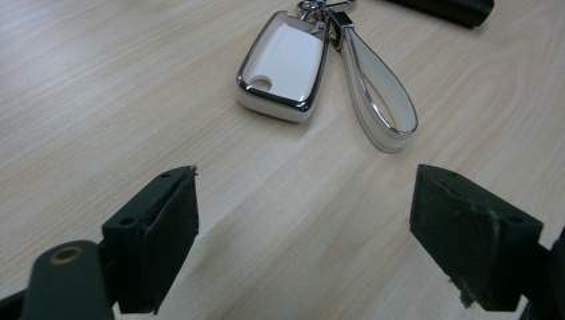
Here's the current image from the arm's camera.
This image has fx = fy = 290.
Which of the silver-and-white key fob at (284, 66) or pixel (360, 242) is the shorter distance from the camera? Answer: pixel (360, 242)
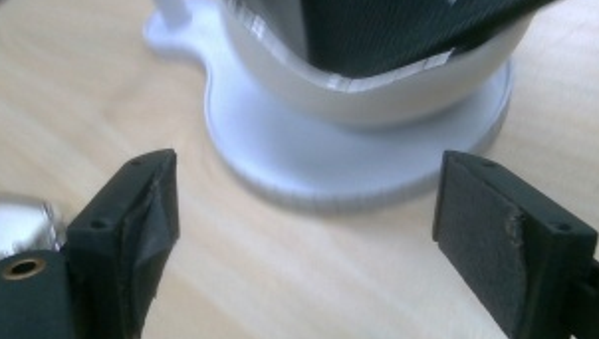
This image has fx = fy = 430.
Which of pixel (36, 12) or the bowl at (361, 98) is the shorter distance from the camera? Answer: the bowl at (361, 98)
